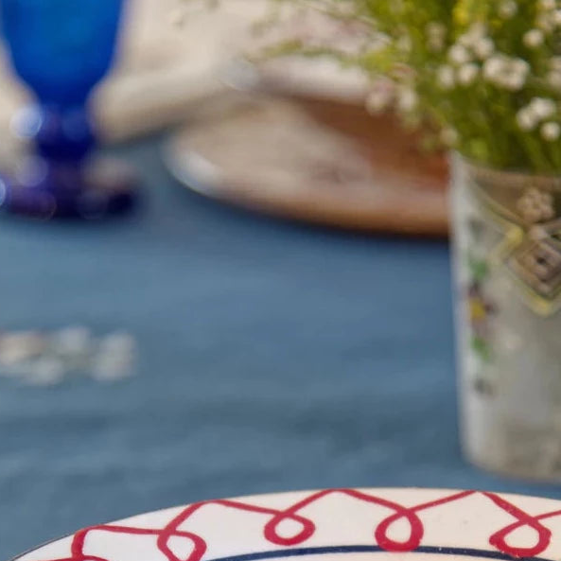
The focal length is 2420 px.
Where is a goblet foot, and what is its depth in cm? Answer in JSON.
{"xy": [60, 192], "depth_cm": 101.3}
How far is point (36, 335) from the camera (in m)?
0.88
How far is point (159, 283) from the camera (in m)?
0.94
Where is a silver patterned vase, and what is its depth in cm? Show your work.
Position in the image: (551, 317)
Opposite edges: (551, 479), (553, 178)
Span in pixels = √((553 − 551)² + (479 − 178)²) = 301 px
Physical span ≈ 9.3 cm
Distance from the camera = focal length × physical span ÷ span in pixels = 2420 × 9.3 ÷ 301 = 74.8 cm
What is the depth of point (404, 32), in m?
0.73
